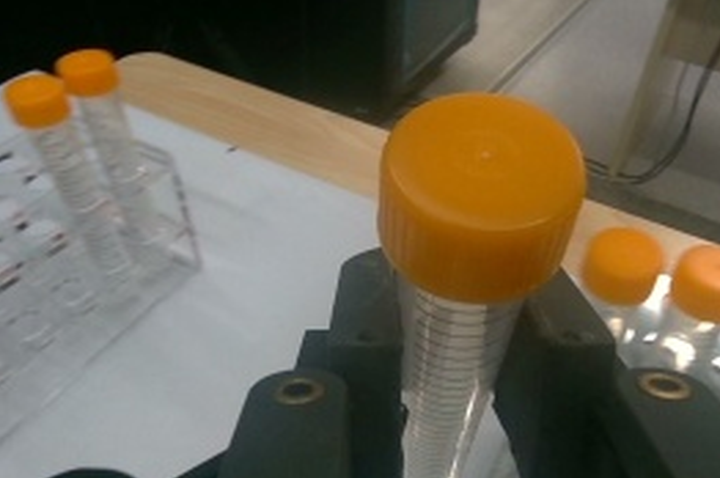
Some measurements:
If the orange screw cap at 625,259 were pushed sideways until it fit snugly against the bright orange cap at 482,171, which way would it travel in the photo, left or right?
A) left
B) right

A

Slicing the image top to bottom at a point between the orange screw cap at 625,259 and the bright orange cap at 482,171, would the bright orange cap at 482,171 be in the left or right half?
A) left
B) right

A

